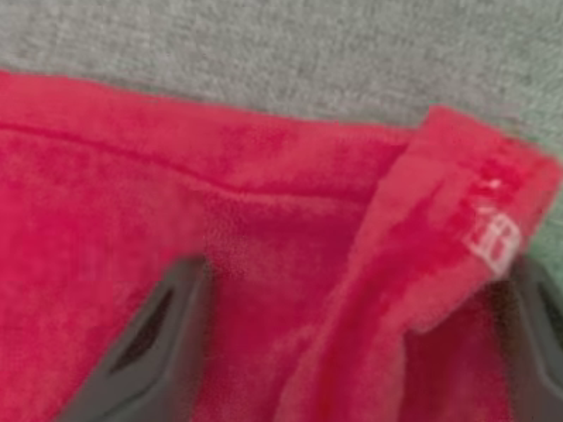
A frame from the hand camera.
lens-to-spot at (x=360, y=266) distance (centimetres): 9.3
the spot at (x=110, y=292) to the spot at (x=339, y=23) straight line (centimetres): 5.3
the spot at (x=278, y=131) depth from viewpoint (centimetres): 10.2
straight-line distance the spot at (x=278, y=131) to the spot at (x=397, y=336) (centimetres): 3.4
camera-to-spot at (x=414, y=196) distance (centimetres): 9.3
